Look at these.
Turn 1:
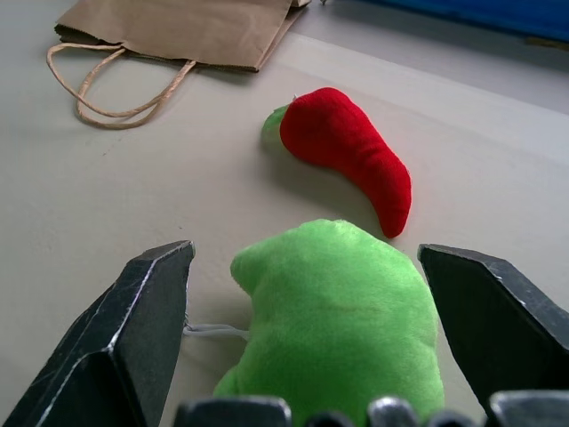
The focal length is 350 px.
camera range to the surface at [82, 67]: 311 mm.
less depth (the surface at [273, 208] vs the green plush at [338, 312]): The green plush at [338, 312].
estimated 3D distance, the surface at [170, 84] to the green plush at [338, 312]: 248 mm.
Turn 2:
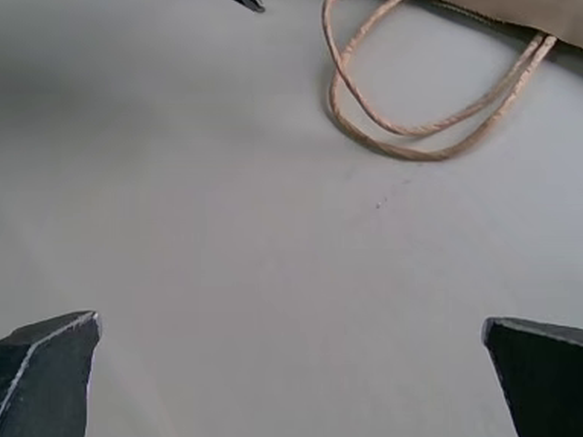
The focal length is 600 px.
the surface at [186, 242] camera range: 227 mm.
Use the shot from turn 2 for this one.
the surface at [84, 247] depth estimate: 227 mm.
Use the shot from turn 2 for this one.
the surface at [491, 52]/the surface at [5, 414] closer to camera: The surface at [5, 414].
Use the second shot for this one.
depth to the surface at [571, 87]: 271 mm.
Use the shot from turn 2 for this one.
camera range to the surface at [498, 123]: 259 mm.
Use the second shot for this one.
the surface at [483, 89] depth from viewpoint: 271 mm.
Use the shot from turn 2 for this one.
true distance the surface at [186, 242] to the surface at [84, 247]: 40 mm.
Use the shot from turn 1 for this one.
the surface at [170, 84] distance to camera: 290 mm.
